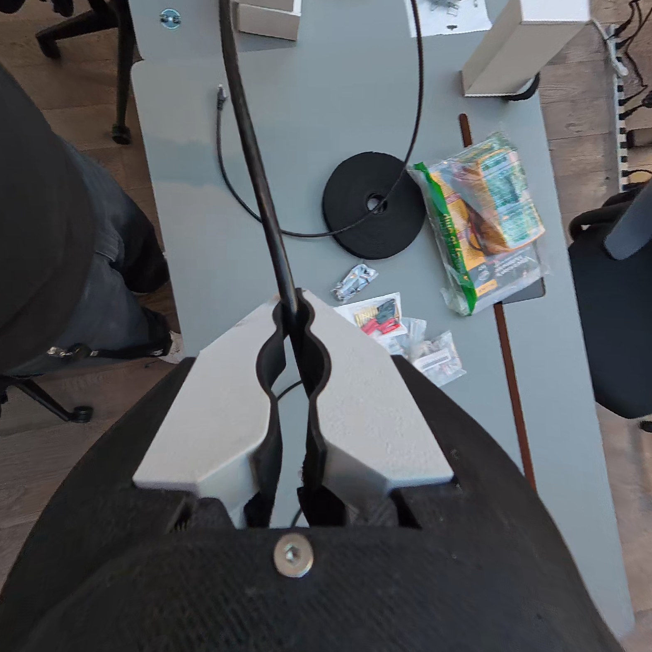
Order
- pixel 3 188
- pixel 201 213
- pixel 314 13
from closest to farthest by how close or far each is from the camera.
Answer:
pixel 3 188 → pixel 201 213 → pixel 314 13

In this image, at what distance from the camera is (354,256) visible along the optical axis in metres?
0.62

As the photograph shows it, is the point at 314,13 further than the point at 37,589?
Yes

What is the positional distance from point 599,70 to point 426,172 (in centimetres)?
175.1

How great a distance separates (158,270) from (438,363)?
802 mm

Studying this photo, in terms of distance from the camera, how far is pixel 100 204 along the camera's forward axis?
456mm

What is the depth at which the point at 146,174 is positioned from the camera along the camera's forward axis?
1.22 m

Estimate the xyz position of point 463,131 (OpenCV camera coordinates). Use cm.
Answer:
(25.7, -37.3, 66.0)

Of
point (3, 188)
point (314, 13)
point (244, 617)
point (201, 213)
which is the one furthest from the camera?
point (314, 13)

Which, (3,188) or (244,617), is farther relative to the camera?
(3,188)

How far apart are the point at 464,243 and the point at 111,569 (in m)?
0.66

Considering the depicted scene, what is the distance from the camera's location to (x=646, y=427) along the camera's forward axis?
163.5 cm

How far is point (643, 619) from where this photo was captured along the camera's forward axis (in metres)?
1.65

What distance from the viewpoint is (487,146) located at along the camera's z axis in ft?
1.95

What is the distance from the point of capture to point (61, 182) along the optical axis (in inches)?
13.16

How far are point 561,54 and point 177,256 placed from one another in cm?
199.3

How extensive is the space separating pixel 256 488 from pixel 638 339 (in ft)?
4.28

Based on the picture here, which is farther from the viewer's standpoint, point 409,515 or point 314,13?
point 314,13

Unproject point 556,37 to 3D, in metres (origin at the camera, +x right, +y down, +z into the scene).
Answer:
(0.350, -0.447, 0.543)

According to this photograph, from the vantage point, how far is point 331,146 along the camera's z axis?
1.995ft

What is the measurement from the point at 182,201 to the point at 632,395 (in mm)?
1273

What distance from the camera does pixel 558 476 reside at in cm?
69.8

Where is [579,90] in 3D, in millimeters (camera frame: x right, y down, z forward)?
(1129, -1070, 1603)
